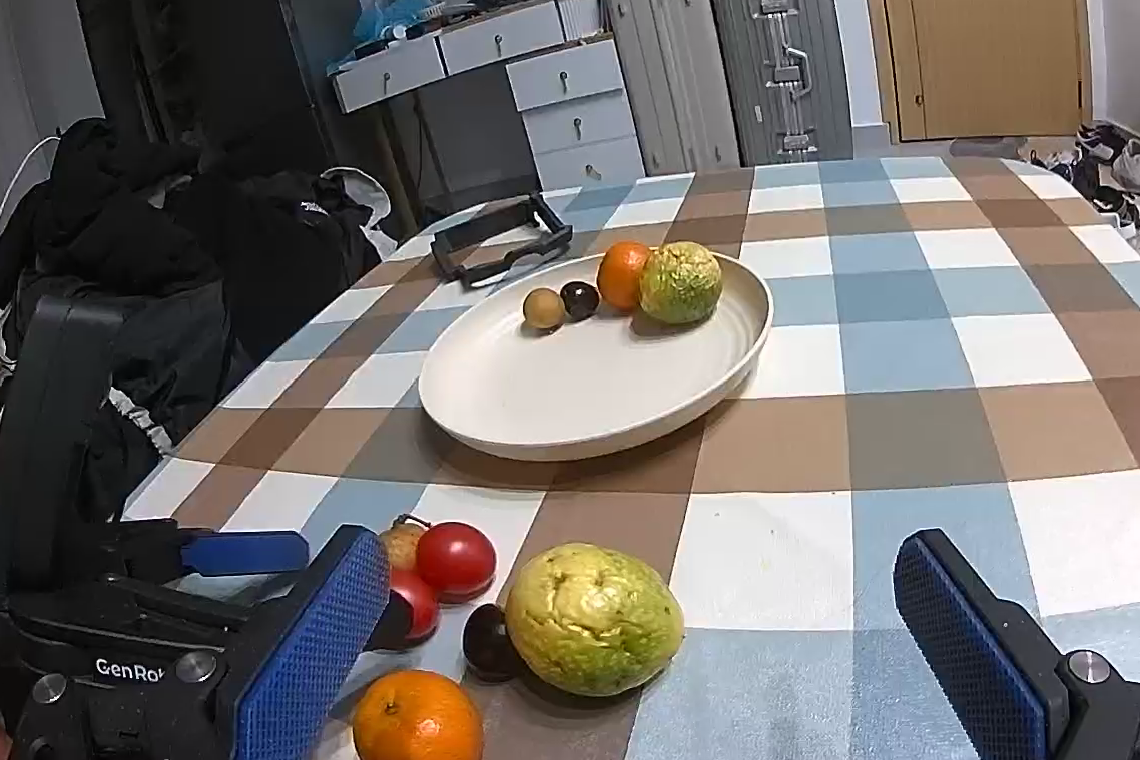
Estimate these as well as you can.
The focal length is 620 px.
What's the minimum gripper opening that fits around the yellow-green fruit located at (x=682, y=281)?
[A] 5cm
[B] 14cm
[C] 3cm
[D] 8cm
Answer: [A]
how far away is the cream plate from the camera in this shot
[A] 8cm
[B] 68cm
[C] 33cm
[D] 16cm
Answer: [C]
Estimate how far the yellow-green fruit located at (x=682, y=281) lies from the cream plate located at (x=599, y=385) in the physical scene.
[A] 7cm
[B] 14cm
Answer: [A]
